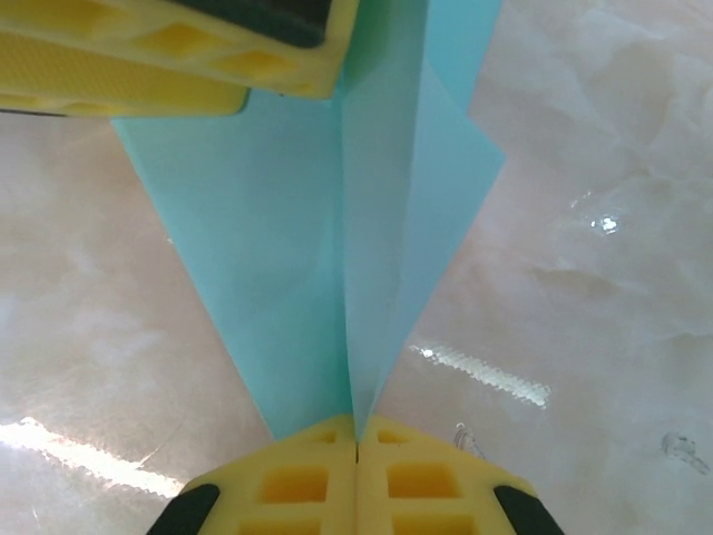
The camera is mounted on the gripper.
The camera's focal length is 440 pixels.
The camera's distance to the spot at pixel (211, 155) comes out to 9.6 centimeters.
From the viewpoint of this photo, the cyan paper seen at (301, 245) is 9.7 centimeters away.
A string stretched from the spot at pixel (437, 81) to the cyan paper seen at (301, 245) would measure 5.0 centimeters.
